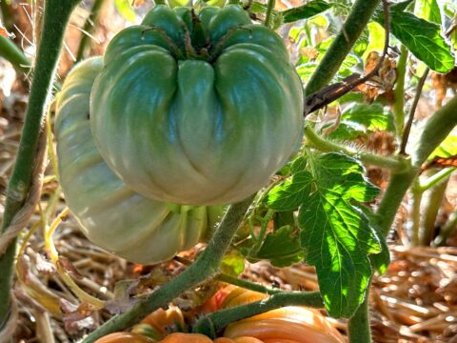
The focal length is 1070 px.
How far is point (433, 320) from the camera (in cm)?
66.3
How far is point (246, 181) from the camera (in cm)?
39.6
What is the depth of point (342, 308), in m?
0.443
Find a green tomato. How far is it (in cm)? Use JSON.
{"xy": [197, 106], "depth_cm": 38.6}
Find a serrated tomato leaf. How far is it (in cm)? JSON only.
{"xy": [335, 227], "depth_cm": 44.2}
